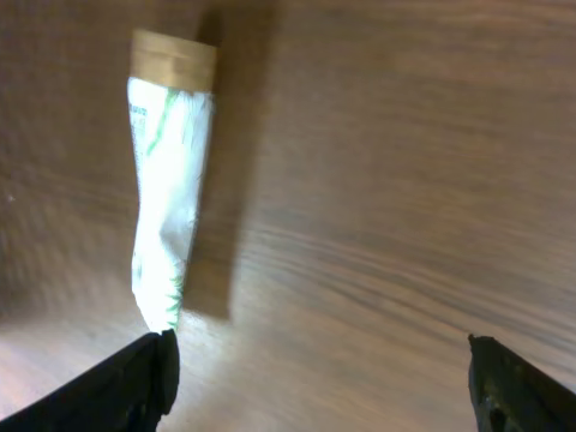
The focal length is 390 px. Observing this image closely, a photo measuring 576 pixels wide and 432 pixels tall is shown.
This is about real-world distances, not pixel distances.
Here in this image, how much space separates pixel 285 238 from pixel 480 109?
0.137 m

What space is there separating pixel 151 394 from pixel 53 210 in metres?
0.351

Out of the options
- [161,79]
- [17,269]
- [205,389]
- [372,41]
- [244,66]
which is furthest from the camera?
[17,269]

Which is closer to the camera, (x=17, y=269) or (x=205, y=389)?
(x=205, y=389)

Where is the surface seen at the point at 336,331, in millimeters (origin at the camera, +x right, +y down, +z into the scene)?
(32, 74, 248)

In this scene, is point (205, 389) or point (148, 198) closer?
point (148, 198)

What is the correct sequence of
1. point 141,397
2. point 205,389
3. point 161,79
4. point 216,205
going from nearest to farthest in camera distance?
point 141,397 → point 161,79 → point 216,205 → point 205,389

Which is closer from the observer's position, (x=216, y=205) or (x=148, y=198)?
(x=148, y=198)

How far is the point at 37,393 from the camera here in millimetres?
470

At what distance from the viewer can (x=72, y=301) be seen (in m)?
0.396

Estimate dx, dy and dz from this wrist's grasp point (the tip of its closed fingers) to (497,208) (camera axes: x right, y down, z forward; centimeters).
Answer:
(9.8, -3.8, 9.3)

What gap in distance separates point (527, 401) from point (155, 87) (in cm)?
22.7

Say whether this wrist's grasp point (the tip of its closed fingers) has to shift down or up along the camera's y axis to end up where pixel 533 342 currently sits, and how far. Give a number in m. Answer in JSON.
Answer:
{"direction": "down", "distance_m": 0.030}

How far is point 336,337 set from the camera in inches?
9.80

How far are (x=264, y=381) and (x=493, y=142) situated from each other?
8.74 inches

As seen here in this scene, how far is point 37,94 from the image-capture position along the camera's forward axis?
0.359m

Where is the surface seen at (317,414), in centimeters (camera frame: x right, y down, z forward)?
(2.1, 13.8, 26.9)

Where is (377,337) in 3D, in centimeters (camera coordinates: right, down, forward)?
(5.5, 7.4, 23.4)

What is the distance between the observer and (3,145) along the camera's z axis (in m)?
0.403

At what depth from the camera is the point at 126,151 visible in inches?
12.40

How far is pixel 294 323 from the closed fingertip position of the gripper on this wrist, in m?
0.173

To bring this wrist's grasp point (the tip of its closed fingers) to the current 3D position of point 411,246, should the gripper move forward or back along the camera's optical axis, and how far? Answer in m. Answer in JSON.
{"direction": "forward", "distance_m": 0.118}

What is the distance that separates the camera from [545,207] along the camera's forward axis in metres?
0.176

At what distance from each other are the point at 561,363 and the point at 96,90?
1.190ft

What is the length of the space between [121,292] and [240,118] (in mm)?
200

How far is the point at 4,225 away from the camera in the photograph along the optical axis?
433 mm

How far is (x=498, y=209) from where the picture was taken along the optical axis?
0.613ft
